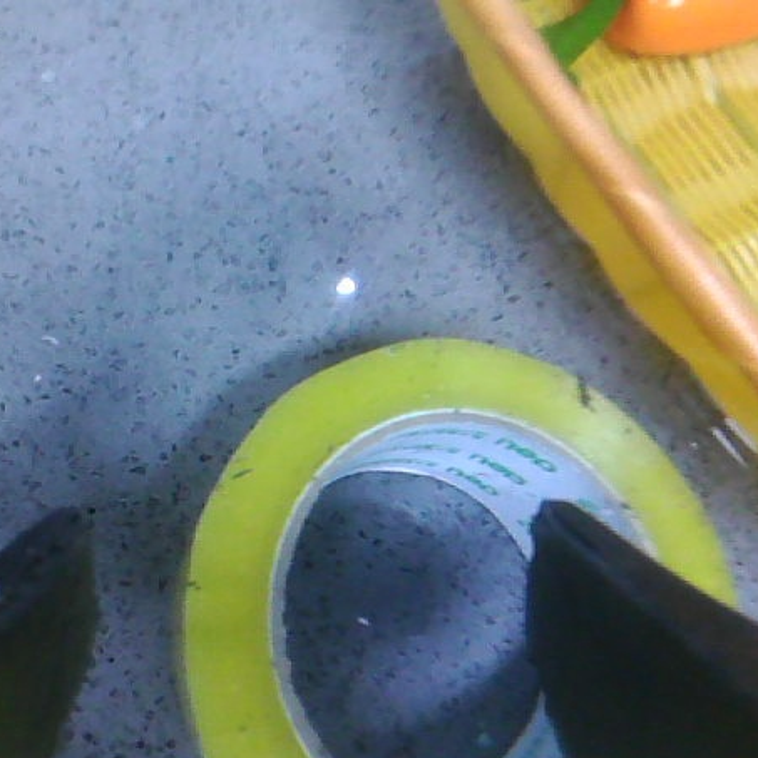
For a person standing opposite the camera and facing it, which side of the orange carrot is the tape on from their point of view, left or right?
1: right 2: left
1
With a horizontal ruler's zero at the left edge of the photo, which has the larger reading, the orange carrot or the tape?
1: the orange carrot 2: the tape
1
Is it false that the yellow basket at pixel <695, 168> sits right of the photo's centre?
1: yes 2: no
2
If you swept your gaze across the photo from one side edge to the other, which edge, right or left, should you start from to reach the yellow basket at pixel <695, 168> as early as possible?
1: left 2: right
2
